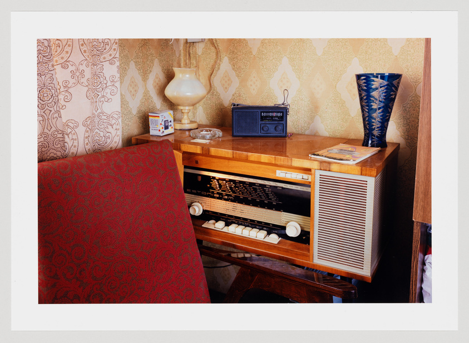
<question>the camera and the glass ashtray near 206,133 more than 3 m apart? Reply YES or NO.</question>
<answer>NO</answer>
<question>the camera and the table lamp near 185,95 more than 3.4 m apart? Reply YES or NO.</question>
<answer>NO</answer>
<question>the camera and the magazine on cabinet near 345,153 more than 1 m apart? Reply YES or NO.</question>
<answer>YES</answer>
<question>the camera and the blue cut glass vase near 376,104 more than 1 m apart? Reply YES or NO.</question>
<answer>YES</answer>
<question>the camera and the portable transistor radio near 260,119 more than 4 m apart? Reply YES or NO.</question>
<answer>NO</answer>
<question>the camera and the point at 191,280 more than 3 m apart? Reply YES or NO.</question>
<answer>NO</answer>
